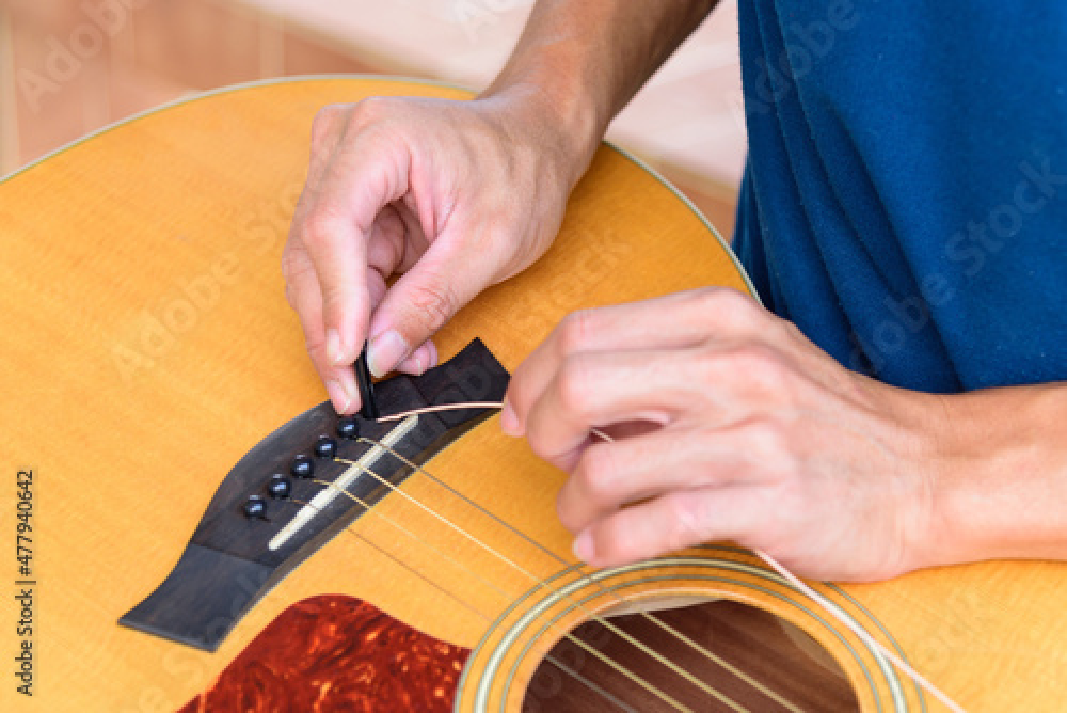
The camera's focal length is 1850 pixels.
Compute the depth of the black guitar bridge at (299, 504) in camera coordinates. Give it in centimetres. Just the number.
62.4
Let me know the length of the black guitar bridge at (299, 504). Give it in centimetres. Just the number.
15.0
